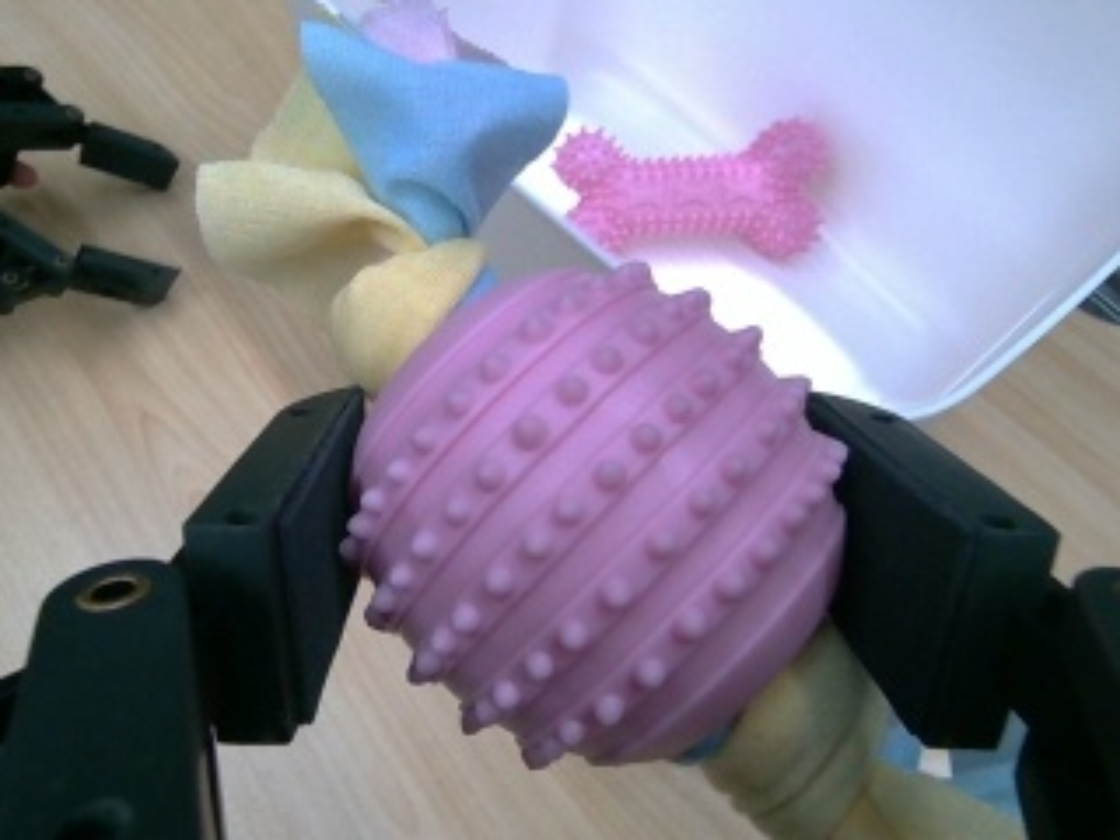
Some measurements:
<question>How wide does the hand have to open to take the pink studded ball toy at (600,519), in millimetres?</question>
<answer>50 millimetres.</answer>
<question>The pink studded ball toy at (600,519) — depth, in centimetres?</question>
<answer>7.4 centimetres.</answer>
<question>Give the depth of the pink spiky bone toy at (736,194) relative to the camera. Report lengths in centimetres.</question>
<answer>31.9 centimetres.</answer>
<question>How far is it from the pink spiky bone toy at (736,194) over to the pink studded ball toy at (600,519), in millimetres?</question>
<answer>279 millimetres.</answer>
